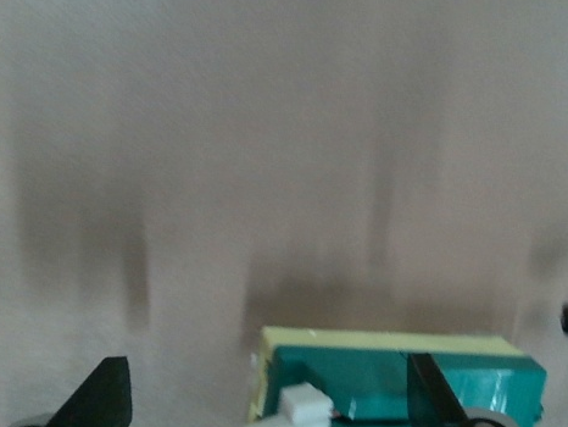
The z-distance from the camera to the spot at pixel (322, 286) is 8 inches.
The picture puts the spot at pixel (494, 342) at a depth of 9 inches.
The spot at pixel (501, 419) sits 7 inches from the camera.
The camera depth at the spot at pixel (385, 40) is 7 inches.
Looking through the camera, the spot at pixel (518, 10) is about 8 inches away.
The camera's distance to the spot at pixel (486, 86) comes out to 8 inches.
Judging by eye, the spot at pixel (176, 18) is 6 inches from the camera.
